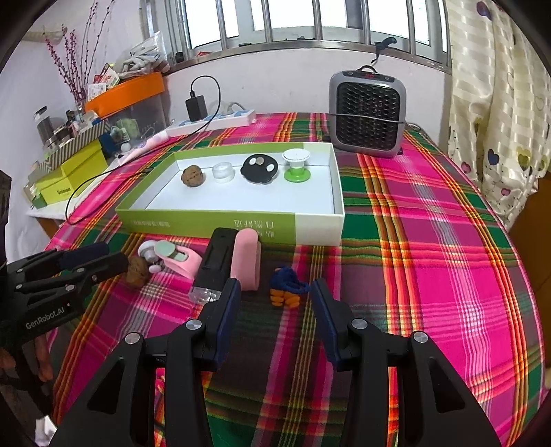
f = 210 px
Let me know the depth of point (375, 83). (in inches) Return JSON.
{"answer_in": 8.3}
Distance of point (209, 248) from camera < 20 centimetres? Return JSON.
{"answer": true}
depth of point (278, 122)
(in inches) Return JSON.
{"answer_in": 17.8}
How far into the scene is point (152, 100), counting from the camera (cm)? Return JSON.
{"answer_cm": 50.1}
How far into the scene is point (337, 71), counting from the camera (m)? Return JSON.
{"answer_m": 0.444}
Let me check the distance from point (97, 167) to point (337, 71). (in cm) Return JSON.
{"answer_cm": 70.5}
